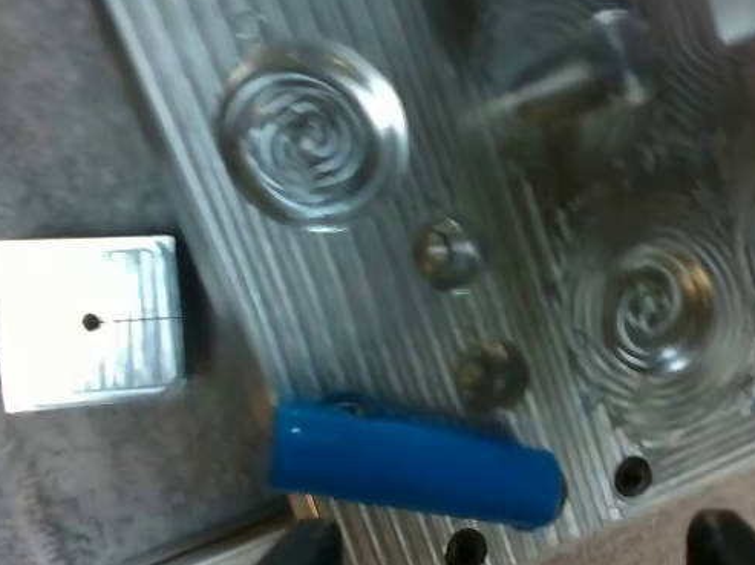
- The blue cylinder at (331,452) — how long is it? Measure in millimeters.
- ~69 mm
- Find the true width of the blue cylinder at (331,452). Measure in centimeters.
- ~2 cm
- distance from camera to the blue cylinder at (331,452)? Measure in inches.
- ~8 in
